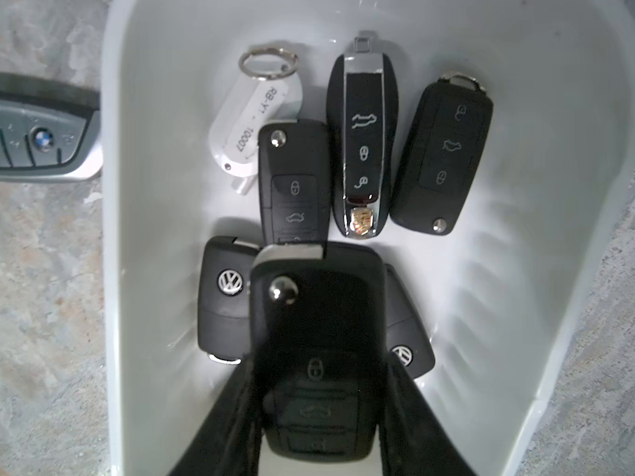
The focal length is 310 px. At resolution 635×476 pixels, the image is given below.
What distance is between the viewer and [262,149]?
0.138 metres

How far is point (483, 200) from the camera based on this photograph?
0.169 meters

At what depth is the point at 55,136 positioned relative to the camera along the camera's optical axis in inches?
6.11

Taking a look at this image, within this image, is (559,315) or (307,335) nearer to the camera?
(307,335)

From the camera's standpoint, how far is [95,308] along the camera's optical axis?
7.21 inches

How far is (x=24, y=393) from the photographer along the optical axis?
0.192m

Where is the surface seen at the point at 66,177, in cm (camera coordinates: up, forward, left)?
(2.9, 16.1, 13.0)

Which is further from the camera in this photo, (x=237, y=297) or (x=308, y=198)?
(x=237, y=297)

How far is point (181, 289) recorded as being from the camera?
0.163 m

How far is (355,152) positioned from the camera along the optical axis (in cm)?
14.0

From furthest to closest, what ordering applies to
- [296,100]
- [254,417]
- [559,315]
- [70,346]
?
[70,346] > [296,100] > [559,315] > [254,417]

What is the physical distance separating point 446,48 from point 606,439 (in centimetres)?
24.6

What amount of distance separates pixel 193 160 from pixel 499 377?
172mm

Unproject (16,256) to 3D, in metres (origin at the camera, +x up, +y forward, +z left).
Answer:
(-0.010, 0.178, 0.172)

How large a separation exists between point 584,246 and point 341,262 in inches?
3.61

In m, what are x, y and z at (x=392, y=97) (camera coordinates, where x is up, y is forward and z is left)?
(0.059, 0.140, -0.034)

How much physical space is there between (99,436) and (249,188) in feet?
0.579

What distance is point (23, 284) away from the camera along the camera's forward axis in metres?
0.180

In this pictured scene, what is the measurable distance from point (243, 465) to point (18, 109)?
0.606 ft

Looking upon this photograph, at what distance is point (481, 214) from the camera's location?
0.559ft

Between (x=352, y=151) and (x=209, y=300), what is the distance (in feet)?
0.340

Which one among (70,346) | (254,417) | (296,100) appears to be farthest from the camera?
(70,346)

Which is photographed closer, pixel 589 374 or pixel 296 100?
pixel 296 100
